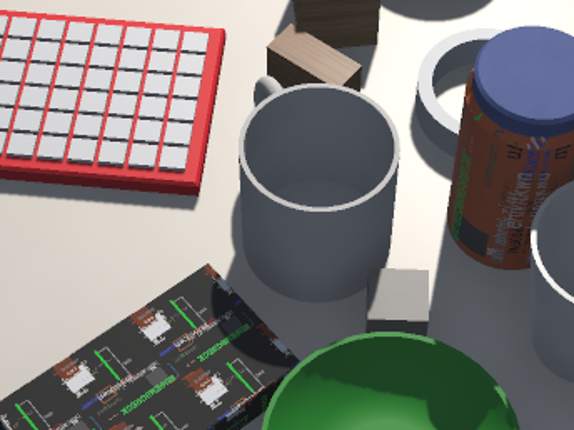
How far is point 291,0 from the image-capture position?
40.63 inches

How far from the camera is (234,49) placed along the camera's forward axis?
100.7cm

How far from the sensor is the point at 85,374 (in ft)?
2.744

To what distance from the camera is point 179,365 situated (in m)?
0.839

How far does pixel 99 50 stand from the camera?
984 millimetres

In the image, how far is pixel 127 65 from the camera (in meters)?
0.977

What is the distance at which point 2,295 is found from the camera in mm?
897

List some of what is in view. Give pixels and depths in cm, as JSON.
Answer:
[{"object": "jar", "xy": [519, 139], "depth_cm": 80.1}]
